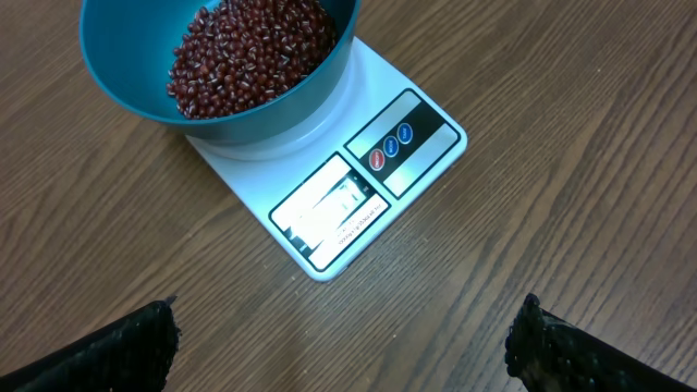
Query: Report fingertip-to-bowl @ (132, 28) range. (Unit: metres)
Result: 0.247
Query: Report fingertip-to-scale @ (328, 180) range. (Unit: metres)
Result: 0.162
